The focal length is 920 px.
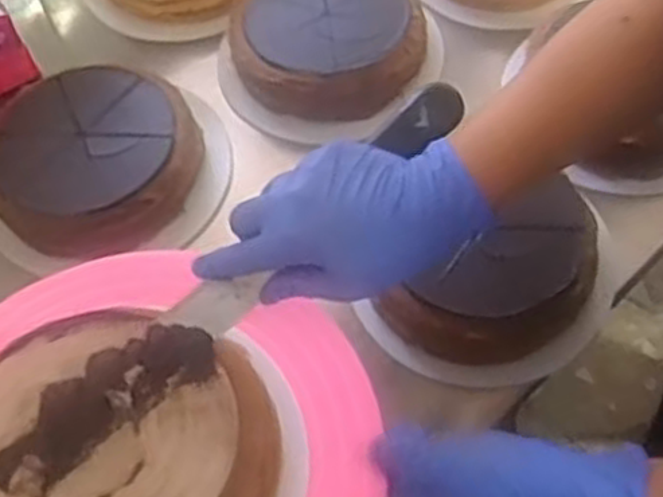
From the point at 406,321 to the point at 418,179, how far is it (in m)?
0.221

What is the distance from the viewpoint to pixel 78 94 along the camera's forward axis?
801 millimetres

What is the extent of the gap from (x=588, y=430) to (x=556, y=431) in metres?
0.052

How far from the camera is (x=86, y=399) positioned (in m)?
0.484

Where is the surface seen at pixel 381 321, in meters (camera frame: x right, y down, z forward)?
(0.040, 0.054, 0.704)

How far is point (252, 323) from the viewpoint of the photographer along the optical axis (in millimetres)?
572

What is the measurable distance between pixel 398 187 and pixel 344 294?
0.218 ft

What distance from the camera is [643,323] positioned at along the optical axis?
4.869ft

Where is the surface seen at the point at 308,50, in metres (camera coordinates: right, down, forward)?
(-0.019, -0.177, 0.803)

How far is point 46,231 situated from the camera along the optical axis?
0.740 m

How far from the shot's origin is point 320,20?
0.813 metres

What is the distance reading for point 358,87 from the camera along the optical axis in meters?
0.796

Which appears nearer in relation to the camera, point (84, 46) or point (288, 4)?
point (288, 4)

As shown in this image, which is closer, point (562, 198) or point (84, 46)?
point (562, 198)

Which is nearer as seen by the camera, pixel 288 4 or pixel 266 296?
pixel 266 296

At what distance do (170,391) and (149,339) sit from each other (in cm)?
3.0

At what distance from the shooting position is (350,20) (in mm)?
805

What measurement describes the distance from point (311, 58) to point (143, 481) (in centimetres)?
43.6

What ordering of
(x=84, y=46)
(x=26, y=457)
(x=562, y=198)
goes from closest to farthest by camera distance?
(x=26, y=457) < (x=562, y=198) < (x=84, y=46)

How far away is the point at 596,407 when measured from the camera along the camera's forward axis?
144.2cm

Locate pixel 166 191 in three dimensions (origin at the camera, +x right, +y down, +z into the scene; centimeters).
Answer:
(-13.2, -4.8, 75.4)

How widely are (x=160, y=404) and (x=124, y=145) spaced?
319mm

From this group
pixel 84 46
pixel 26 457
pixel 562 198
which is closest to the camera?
pixel 26 457
